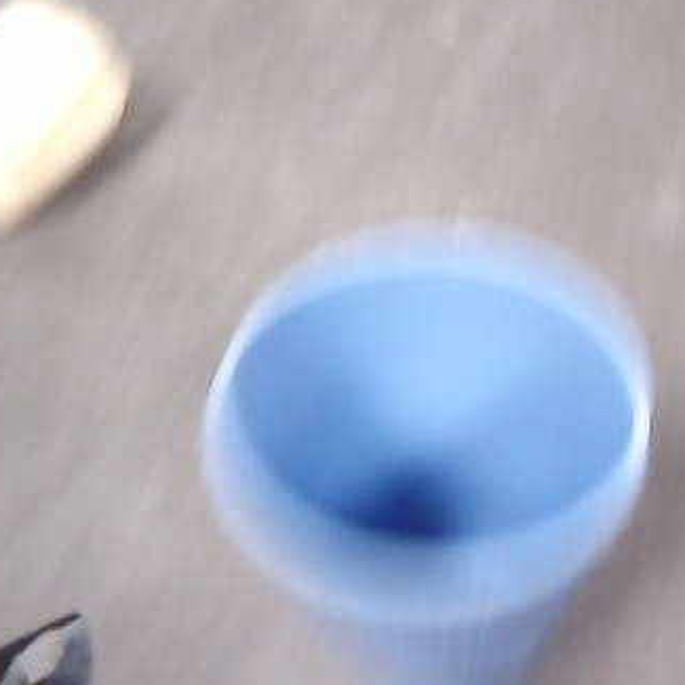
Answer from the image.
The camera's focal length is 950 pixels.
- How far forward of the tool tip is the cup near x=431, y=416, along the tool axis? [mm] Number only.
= 97
